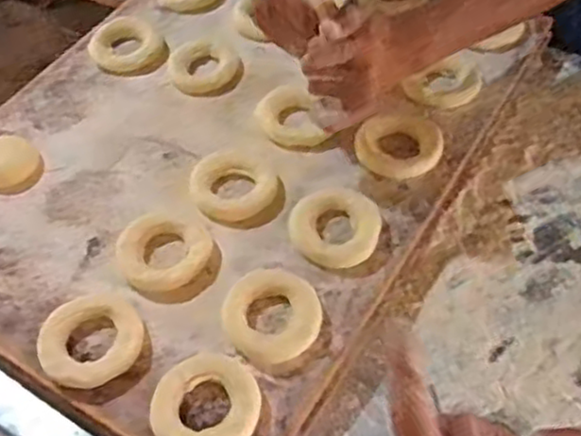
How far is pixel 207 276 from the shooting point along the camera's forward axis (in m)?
0.563

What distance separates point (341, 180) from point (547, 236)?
0.184 metres

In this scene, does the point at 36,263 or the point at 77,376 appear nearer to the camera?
the point at 77,376

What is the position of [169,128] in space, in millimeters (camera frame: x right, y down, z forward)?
(-117, -86, 666)

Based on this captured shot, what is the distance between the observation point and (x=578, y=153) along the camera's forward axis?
68.3cm

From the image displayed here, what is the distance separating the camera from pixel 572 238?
62.3 cm

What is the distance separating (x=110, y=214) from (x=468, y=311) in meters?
0.312

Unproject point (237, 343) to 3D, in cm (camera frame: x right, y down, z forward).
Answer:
(-4.0, 9.4, 51.9)

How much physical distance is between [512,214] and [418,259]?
0.335ft

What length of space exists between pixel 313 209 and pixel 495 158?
0.204 m

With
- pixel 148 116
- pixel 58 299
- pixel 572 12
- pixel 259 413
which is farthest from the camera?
pixel 572 12

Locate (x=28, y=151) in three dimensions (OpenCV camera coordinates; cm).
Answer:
(-24.7, -6.3, 64.0)

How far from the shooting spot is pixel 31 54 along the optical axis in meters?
2.204

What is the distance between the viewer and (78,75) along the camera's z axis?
2.330 ft

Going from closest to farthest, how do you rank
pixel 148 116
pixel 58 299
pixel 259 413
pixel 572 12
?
pixel 259 413, pixel 58 299, pixel 148 116, pixel 572 12

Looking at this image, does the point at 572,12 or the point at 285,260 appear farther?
the point at 572,12

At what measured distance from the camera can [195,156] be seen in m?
0.641

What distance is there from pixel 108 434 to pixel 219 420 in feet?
0.279

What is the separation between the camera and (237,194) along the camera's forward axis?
613mm

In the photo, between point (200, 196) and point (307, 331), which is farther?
point (200, 196)

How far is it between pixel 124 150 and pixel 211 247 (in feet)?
0.490

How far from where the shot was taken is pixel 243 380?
0.496 metres

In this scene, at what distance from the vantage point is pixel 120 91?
698 millimetres
